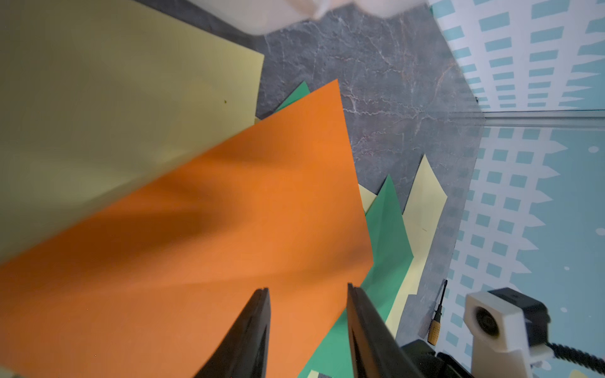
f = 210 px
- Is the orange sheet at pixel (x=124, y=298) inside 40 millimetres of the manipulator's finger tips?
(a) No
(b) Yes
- (a)
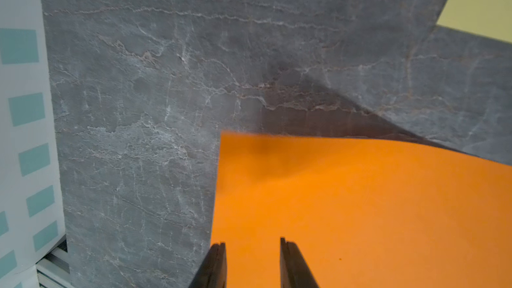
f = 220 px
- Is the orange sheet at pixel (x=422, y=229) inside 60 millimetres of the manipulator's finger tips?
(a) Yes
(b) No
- (b)
